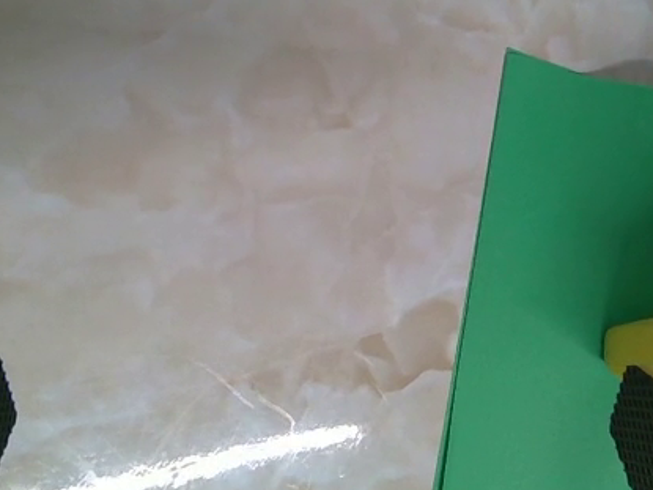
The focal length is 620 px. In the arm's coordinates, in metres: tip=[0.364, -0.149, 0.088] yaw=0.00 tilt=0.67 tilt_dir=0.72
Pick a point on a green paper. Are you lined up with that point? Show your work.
Green paper: pixel (571, 263)
Going straight down, the gripper lands at: (163, 290)
Error right in the image ≈ 0.156 m
Error up in the image ≈ -0.007 m, after correcting for the viewing angle (in raw pixels, the point is above the landing spot)
Image right, in the arm's axes = (cos(yaw), sin(yaw)) = (cos(0.00), sin(0.00)) = (1.000, 0.000)
Image up, in the arm's axes = (-sin(yaw), cos(yaw)) = (0.000, 1.000)
Move = error right × image right + error up × image up = 0.156 × (1.000, 0.000) + (-0.007) × (0.000, 1.000) = (0.156, -0.007) m
Target = tip + move = (0.364, -0.149) + (0.156, -0.007) = (0.520, -0.156) m
Distance to move = √(0.156² + (-0.007)²) = 0.156 m
Lined up (within 0.02 m)? 0.156 ≥ 0.02, so no
